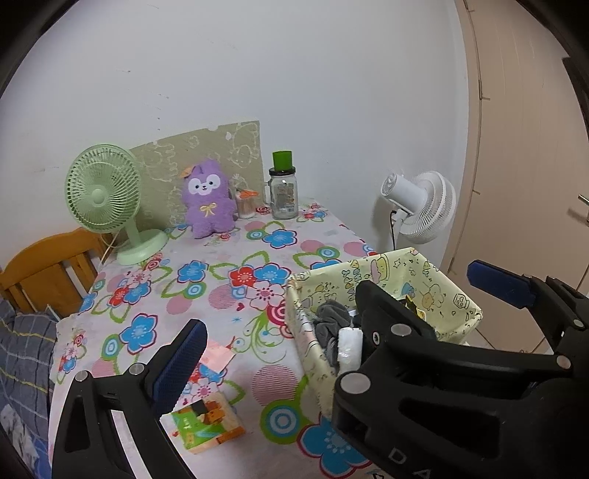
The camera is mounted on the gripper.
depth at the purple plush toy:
54.3 cm.
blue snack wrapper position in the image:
Can't see any blue snack wrapper.
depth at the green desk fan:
34.4 cm.
